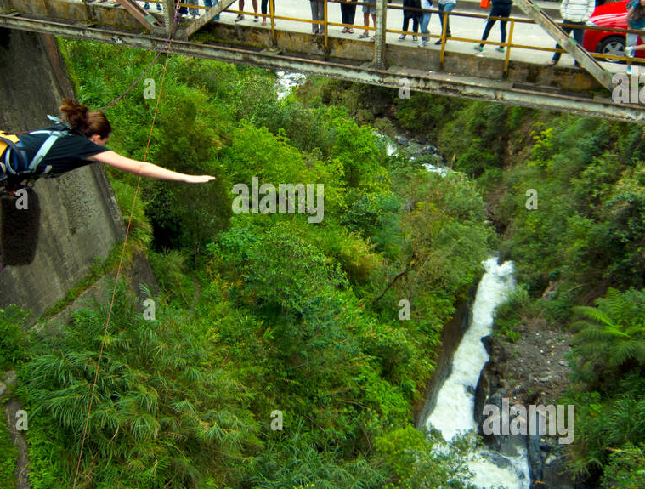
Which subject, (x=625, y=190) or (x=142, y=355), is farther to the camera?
(x=625, y=190)

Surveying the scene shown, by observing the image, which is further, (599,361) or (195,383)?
(599,361)

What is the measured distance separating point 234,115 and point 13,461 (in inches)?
666

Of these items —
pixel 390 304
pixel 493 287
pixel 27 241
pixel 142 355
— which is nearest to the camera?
pixel 27 241

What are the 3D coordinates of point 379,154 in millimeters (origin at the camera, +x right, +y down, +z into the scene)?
(2417, -3887, 27463)

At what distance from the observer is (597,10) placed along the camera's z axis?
9.52m

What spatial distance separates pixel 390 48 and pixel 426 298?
12262 mm

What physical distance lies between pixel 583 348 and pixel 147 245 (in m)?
11.6

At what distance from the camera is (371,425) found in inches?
571

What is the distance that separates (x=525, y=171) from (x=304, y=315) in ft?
52.4

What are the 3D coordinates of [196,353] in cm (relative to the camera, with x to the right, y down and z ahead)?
(-245, 211, 1215)

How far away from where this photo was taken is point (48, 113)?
1313 cm

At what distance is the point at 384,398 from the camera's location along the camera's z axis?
16.3 m

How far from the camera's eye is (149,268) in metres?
15.8

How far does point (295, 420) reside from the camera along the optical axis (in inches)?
564

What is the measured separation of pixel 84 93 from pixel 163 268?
7.15m

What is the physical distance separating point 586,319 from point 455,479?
8.12m

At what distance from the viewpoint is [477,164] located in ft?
104

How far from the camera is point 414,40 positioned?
31.0 feet

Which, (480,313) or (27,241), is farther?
(480,313)

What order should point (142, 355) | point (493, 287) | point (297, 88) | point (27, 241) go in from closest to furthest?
point (27, 241)
point (142, 355)
point (493, 287)
point (297, 88)

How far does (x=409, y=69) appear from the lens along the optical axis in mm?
9012

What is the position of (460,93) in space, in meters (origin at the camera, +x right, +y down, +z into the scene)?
(1.85, -2.04, 8.69)
